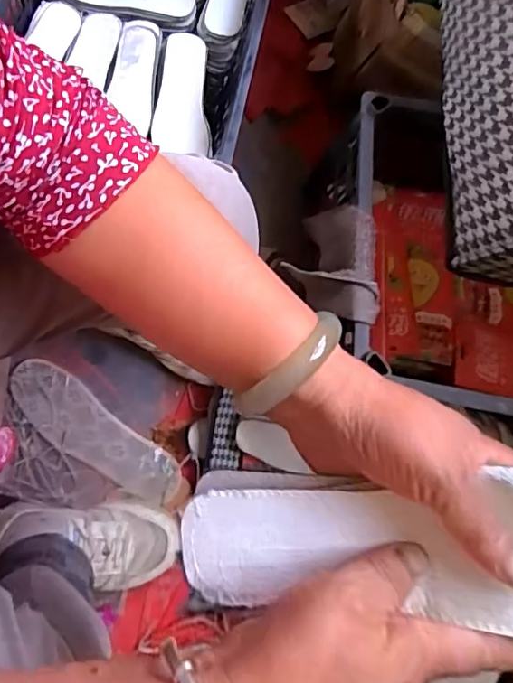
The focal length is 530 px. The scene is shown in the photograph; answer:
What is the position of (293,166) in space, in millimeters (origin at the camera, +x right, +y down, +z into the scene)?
(59, -291, 850)

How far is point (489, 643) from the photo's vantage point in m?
0.33

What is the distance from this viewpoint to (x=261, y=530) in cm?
33.1

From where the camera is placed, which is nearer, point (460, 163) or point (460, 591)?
point (460, 591)

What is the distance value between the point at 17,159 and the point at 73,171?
0.03 metres

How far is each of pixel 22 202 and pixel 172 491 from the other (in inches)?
22.47

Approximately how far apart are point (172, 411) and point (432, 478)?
55.0 centimetres

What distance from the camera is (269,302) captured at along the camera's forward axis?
0.29 m

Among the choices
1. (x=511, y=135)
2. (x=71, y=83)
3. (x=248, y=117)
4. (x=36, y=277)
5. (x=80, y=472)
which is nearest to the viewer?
(x=71, y=83)

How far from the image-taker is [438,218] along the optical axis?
82.2 centimetres

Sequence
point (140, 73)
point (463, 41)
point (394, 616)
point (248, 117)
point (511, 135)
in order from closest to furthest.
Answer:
point (394, 616), point (511, 135), point (463, 41), point (140, 73), point (248, 117)

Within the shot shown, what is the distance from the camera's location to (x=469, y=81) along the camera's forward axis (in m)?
0.56

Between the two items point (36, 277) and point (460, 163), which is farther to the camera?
point (460, 163)

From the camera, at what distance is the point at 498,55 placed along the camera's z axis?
515 mm

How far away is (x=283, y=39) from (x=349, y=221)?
520 millimetres

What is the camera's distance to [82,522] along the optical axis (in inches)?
27.36

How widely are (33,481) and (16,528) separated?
86 mm

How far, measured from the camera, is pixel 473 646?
322 mm

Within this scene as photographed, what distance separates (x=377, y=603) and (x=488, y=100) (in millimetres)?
453

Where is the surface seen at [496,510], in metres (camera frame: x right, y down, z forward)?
(0.104, 0.067, 0.312)

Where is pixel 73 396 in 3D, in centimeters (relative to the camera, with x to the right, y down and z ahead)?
(-26.3, 6.8, 76.9)

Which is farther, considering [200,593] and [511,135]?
[511,135]

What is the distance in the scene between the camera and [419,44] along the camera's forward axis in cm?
67.5
